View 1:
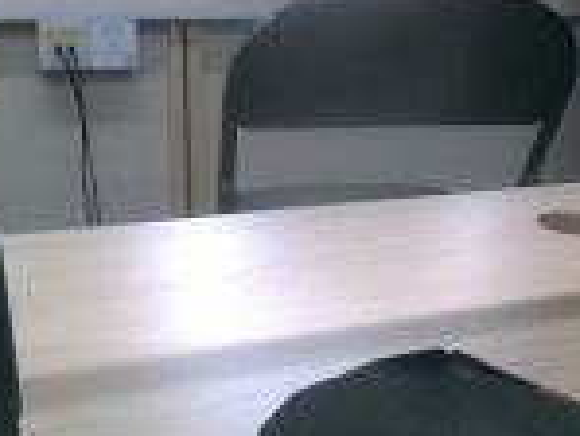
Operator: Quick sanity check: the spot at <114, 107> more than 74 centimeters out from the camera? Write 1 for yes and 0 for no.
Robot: 1
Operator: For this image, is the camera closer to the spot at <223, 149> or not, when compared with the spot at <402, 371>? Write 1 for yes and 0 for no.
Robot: 0
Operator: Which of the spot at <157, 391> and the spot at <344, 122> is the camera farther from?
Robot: Of the pair the spot at <157, 391> and the spot at <344, 122>, the one farther out is the spot at <344, 122>.
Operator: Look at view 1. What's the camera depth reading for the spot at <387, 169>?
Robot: The photo places the spot at <387, 169> at a depth of 167.6 centimeters.
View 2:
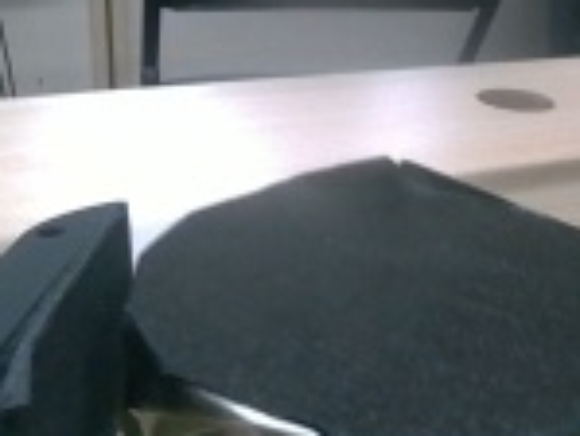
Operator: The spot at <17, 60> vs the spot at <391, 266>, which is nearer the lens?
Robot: Comparing how far the spot at <17, 60> and the spot at <391, 266> are from the camera, the nearer is the spot at <391, 266>.
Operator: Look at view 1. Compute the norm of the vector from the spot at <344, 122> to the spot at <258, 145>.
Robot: A string stretched from the spot at <344, 122> to the spot at <258, 145> would measure 55.2 centimeters.
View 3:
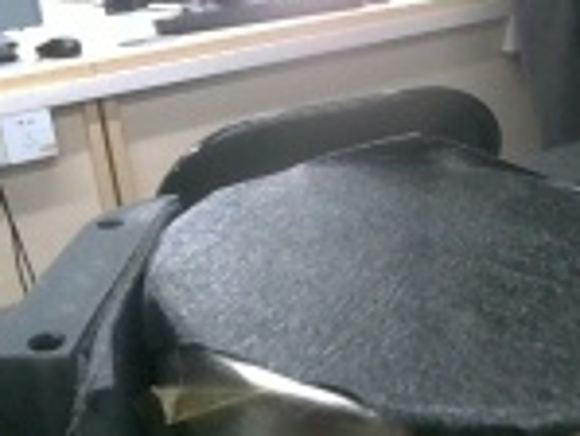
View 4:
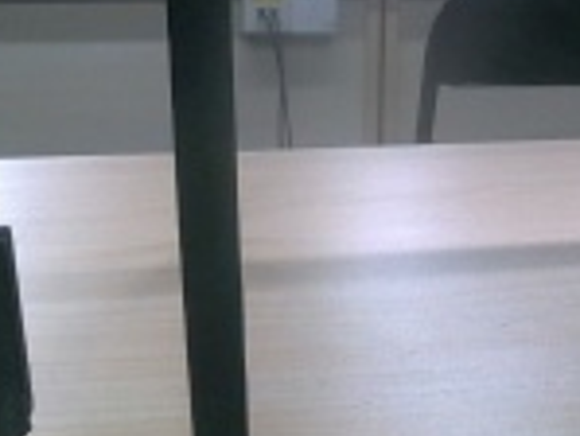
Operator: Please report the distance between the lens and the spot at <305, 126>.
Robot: In this image, the depth of the spot at <305, 126> is roughly 157.6 centimeters.
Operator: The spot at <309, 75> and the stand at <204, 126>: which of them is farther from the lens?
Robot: Comparing the stand at <204, 126> and the spot at <309, 75>, the more distant object is the spot at <309, 75>.
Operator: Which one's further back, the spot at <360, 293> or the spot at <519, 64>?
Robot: Of the spot at <360, 293> and the spot at <519, 64>, the one farther from the camera is the spot at <519, 64>.
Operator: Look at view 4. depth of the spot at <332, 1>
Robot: Looking through the camera, the spot at <332, 1> is about 150.4 centimeters away.
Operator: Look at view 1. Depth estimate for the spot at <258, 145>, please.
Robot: Relative to the camera, the spot at <258, 145> sits at a depth of 157.5 centimeters.
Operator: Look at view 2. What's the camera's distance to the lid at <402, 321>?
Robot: The distance between the lens and the lid at <402, 321> is 7.7 centimeters.
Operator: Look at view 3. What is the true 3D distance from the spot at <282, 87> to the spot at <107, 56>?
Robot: distance from the spot at <282, 87> to the spot at <107, 56> is roughly 34.1 centimeters
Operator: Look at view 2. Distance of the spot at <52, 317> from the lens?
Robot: Measured from the camera, the spot at <52, 317> is 7.7 centimeters away.
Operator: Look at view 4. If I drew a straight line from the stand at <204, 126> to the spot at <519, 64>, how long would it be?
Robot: Measured point to point, the stand at <204, 126> and the spot at <519, 64> are 86.5 centimeters apart.
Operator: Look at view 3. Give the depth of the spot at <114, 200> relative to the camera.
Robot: Along the camera's viewing axis, the spot at <114, 200> is 156.3 centimeters out.
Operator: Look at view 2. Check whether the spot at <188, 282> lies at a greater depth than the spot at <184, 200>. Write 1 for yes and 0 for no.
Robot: 0
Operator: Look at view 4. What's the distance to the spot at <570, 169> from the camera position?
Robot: The camera sees the spot at <570, 169> at a depth of 49.8 centimeters.
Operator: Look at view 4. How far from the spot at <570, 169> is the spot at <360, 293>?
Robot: The distance separating the spot at <360, 293> and the spot at <570, 169> is roughly 22.4 centimeters.
